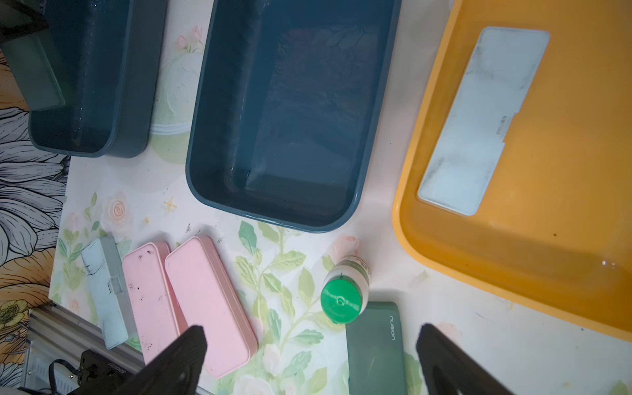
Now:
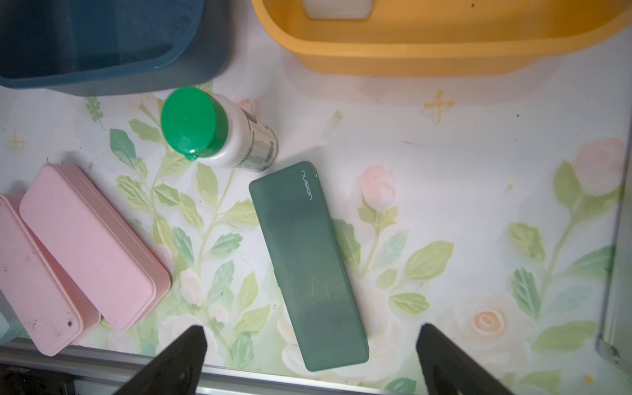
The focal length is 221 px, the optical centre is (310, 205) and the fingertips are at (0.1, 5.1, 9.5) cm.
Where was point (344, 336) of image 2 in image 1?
out of view
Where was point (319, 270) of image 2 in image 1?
[386, 393]
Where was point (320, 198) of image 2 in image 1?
[399, 337]
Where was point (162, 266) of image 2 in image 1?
[254, 334]
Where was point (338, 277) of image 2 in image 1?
out of view
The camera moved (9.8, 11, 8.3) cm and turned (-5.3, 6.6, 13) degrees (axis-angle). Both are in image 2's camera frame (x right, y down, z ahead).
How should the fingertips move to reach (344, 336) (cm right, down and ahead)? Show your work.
Same point in image 1: out of view, so can't triangulate
Estimated depth ≈ 22.3 cm
Right of the camera ≈ 3.5 cm
Down from the camera ≈ 12.3 cm
Offset = (right, down, depth) - fingertips = (3.5, 12.3, 22.3) - (0.1, 5.1, 9.5) = (3.4, 7.2, 12.8) cm
Between the fingers? no
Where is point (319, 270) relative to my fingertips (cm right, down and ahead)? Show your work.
Same point in image 1: (386, 393)
Lens distortion: small
With the camera's turn undone = (386, 393) rotated by (5.3, -6.6, -13) degrees = (388, 338)
Shift in x = 388 - 319 = 69 px
Pixels from centre = 388 - 310 = 78 px
Depth = (focal length × move right - pixels from centre × move ahead) / shift = (221 × 9.8 - 78 × 8.3) / 69 = (2165.8 - 647.4) / 69 = 1518.4 / 69 = 22.0 cm
Right of the camera ≈ 0.9 cm
Down from the camera ≈ 6.0 cm
Offset = (right, down, depth) - fingertips = (0.9, 6.0, 22.0) - (0.1, 5.1, 9.5) = (0.8, 0.9, 12.5) cm
Between the fingers? no
